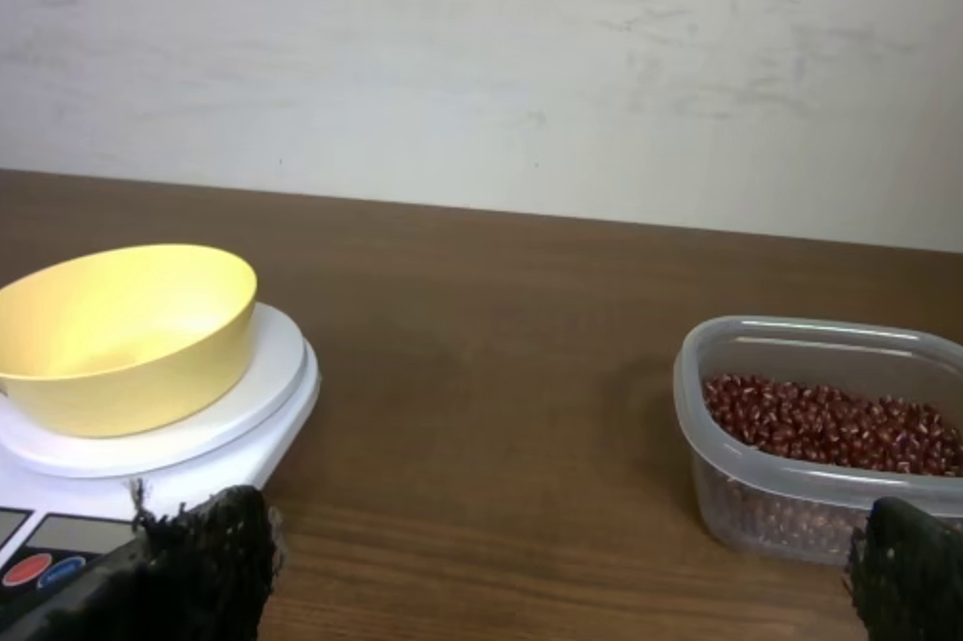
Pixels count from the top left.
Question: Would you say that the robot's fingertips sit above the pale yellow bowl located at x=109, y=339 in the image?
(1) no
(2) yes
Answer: 1

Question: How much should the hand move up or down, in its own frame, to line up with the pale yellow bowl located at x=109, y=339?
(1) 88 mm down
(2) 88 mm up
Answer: 1

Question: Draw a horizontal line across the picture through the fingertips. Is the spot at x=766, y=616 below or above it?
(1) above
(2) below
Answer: 2

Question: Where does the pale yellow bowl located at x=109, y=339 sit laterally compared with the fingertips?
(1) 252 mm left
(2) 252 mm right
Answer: 1

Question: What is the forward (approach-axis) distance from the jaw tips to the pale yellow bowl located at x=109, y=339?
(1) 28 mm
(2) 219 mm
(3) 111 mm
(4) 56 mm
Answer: 2

